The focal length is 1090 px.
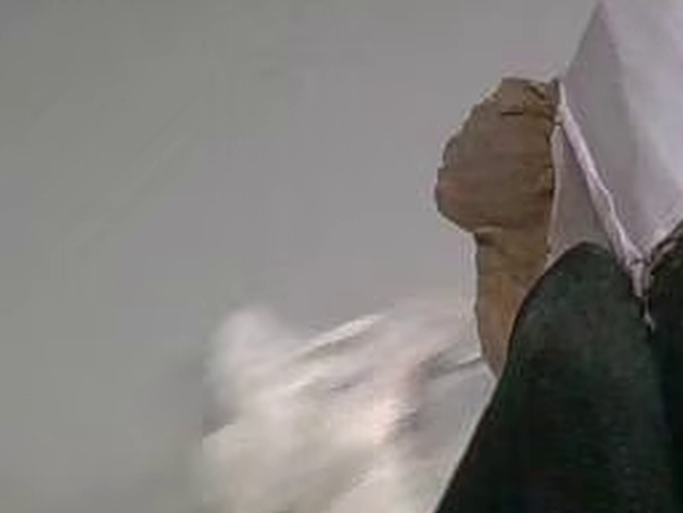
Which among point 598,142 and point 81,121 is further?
point 81,121

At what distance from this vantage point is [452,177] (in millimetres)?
142

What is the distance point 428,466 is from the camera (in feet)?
0.73

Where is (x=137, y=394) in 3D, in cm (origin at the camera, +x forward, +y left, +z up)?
(28.9, 5.0, -3.5)

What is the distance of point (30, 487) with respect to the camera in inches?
10.70

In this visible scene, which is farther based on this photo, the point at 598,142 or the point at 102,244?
the point at 102,244

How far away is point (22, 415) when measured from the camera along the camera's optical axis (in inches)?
11.58

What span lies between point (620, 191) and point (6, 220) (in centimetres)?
30.8

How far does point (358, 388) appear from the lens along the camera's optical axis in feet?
0.81

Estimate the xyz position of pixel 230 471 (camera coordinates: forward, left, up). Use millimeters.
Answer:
(255, 24, -48)

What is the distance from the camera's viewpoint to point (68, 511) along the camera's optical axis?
26.2 centimetres

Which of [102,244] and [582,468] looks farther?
[102,244]

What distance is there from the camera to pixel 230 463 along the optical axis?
25.6 cm

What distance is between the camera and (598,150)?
4.46 inches

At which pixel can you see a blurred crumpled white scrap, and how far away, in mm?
(324, 415), 241 mm

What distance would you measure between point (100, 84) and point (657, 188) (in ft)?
1.27

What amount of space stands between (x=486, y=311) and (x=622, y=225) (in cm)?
4.2

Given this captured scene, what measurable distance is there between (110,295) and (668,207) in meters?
0.25
